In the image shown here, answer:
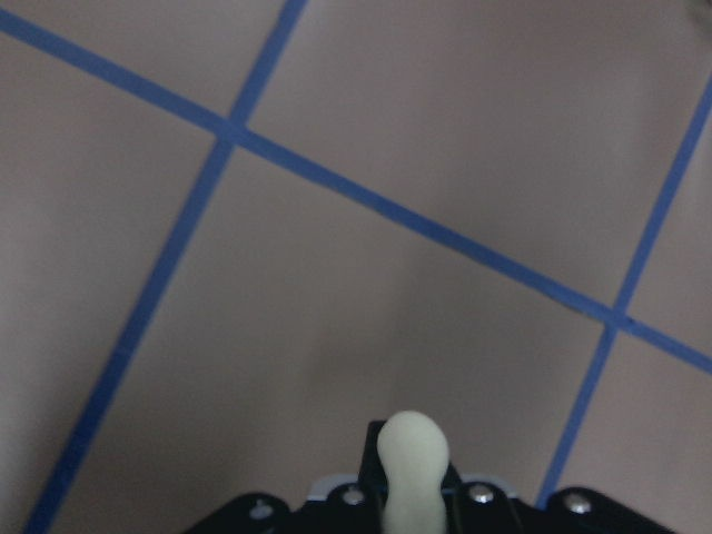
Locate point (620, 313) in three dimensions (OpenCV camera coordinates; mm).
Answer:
(155, 28, 308)

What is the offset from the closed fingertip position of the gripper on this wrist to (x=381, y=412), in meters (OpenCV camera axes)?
(-0.001, 0.018, 0.110)

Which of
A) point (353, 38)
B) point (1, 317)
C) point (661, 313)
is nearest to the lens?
point (1, 317)

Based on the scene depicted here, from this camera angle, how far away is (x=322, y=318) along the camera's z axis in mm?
263

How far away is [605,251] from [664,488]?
0.497ft

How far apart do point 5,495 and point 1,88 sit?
0.182 m

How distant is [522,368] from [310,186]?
0.511ft

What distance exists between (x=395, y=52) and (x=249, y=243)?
0.128 metres

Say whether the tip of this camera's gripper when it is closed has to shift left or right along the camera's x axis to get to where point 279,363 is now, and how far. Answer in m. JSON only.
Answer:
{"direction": "left", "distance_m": 0.052}

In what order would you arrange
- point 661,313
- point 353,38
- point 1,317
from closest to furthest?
point 1,317 < point 353,38 < point 661,313

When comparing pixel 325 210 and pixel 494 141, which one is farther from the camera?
pixel 494 141

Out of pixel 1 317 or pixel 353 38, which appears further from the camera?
pixel 353 38

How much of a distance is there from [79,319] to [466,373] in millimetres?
196

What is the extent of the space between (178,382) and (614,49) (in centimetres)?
31.0

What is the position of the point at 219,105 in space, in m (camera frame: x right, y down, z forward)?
(-0.069, -0.079, 0.252)

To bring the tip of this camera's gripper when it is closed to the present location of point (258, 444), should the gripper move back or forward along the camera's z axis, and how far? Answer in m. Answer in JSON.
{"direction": "forward", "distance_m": 0.094}

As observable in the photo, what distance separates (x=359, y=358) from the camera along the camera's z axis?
268 mm

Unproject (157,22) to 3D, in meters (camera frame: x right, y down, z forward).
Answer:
(-0.098, -0.117, 0.246)

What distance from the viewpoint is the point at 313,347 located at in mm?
262

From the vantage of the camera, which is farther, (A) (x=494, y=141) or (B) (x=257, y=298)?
(A) (x=494, y=141)

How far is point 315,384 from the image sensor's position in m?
0.262

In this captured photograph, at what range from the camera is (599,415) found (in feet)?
0.996

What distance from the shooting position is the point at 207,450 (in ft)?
0.816

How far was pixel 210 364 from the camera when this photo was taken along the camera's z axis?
250mm

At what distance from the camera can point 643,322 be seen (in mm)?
312

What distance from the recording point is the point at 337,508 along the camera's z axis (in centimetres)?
11.0

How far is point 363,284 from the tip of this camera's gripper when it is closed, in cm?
12.0
